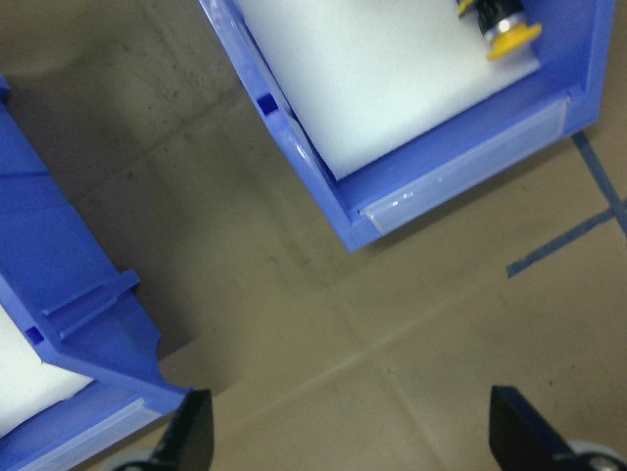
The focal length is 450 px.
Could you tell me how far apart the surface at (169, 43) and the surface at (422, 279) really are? 11.1 inches
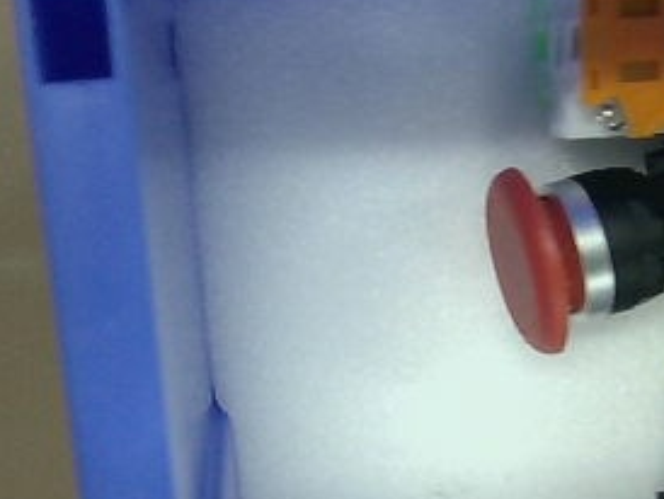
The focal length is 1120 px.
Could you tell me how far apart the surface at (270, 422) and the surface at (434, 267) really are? 2.0 inches
